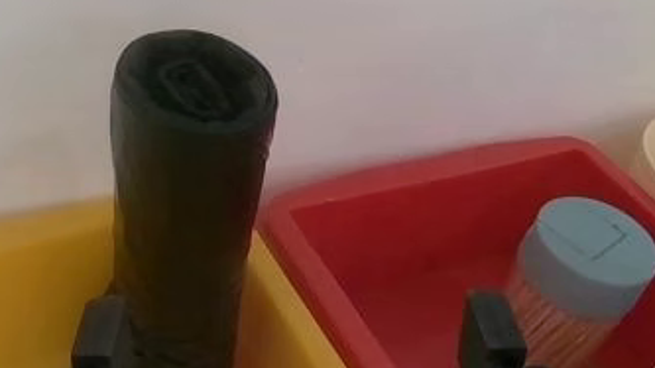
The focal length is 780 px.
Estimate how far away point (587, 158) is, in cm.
38.0
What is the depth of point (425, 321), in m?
0.38
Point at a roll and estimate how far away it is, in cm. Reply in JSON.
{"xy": [185, 246], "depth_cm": 22.2}
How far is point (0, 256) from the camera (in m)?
0.28
